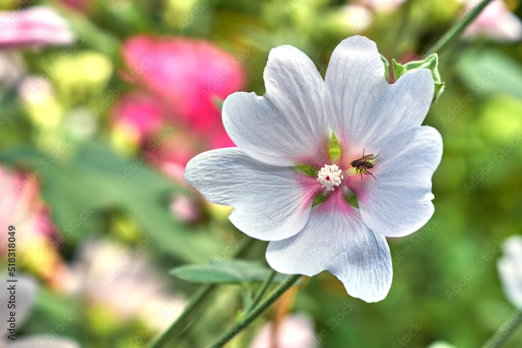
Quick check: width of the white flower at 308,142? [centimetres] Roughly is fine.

Approximately 6 centimetres.

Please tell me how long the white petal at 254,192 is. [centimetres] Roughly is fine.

Approximately 3 centimetres.

